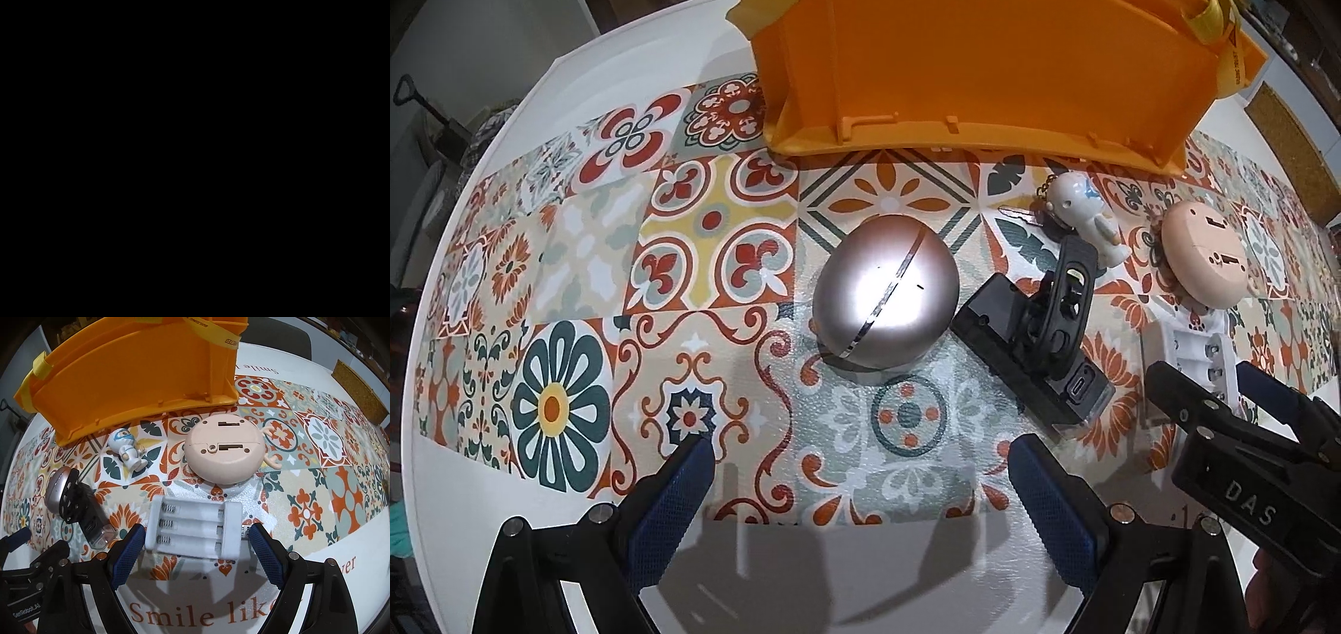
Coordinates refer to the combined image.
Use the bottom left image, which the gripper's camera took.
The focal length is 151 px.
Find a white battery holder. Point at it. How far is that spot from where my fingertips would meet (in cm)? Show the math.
Where the fingertips would meet: at (198, 526), depth ≈ 12.9 cm
White battery holder: at (195, 528), depth ≈ 12.0 cm
Ahead = object depth − fingertip depth = 12.0 − 12.9 = -0.9 cm
Right of the fingertips ≈ -0.3 cm
Down from the fingertips ≈ -0.1 cm
Distance = √(ahead² + right² + down²) = √((-0.9)² + (-0.3)² + (-0.1)²) = 1.0 cm
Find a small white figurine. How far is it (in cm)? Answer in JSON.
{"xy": [127, 450], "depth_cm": 12.9}
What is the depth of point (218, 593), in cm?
10.4
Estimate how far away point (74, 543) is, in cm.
12.2
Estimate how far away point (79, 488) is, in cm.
10.7
